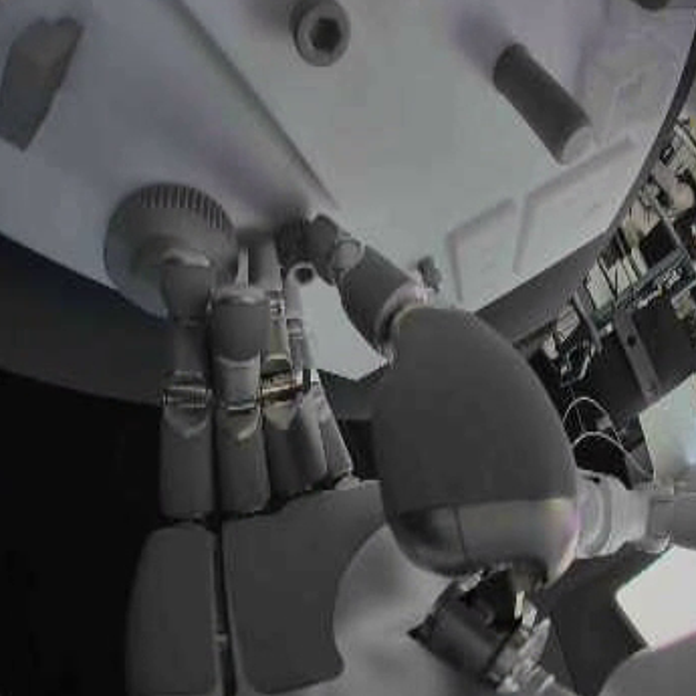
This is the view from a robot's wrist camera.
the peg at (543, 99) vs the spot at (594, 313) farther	The spot at (594, 313).
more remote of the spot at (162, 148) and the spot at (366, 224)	The spot at (366, 224).
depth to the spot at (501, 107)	83 mm.
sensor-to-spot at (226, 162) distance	87 mm.
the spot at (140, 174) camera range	75 mm.
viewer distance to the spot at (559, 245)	226 mm.
